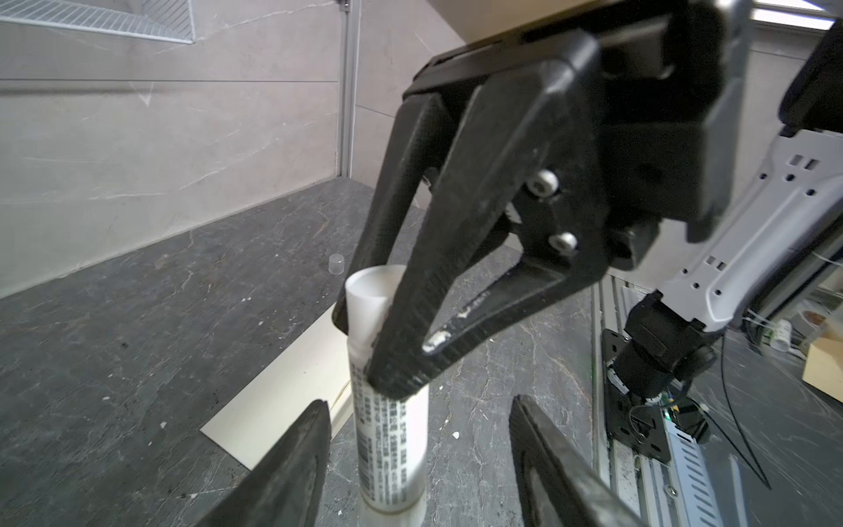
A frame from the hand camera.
1. Is the gripper going to be short of the cream-white envelope located at (282,401) even after moving 30 centimetres in the direction it points? Write 1 for yes and 0 for no.
0
2. Should the TCP slide left or right to align with the cream-white envelope located at (282,401)?
The lateral correction needed for the cream-white envelope located at (282,401) is to the left.
3. how much do we shift the wrist sideways to center the fingers on the white glue-stick tube located at (392,438)
Measured sideways from the fingers, the position of the white glue-stick tube located at (392,438) is 0.8 centimetres to the left.
4. Tell me the distance from the camera to the white glue-stick tube located at (392,438).
The picture puts the white glue-stick tube located at (392,438) at a depth of 8.7 centimetres.
